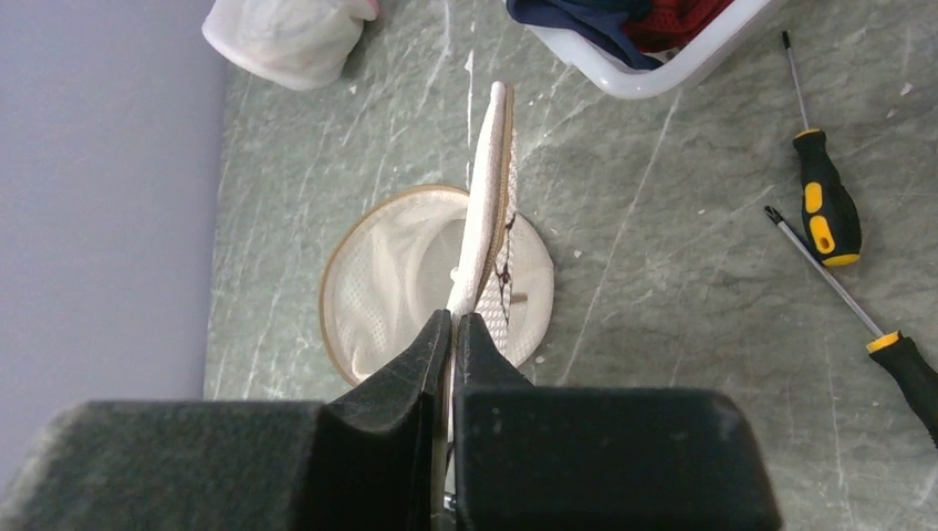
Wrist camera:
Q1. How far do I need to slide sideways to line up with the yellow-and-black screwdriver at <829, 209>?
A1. right: 210mm

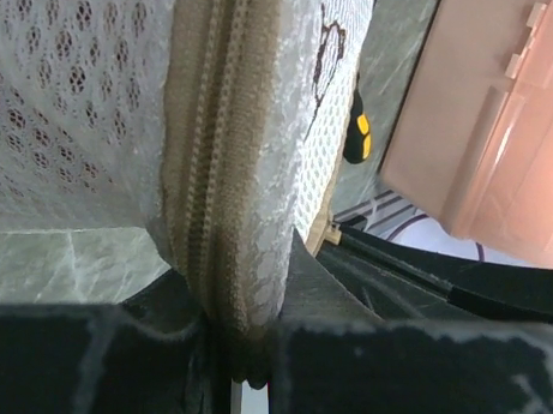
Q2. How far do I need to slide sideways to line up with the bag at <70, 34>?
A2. left: 29mm

